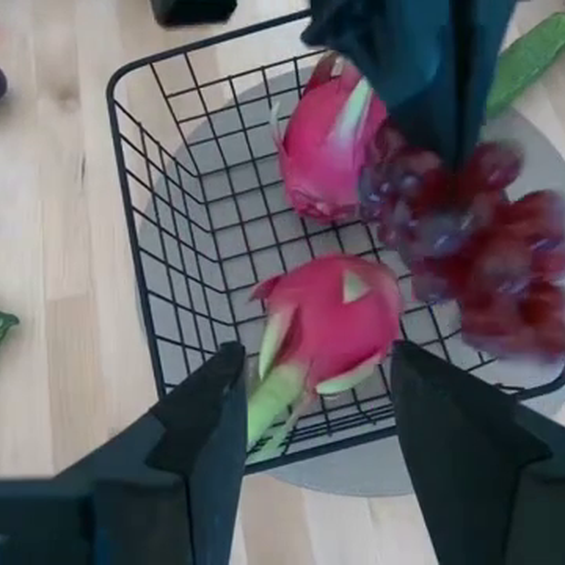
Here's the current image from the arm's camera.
In the picture from the camera on the wrist, what's the up/down difference between the green cucumber located at (531, 57) and the gripper's direction line? Report lengths in mm.

85 mm up

Tell me whether the jaws would still fall short of the green cucumber located at (531, 57) once pushed 200 mm along their axis. True or false?

true

do i go right to grab the green cucumber located at (531, 57)? True or false?

true

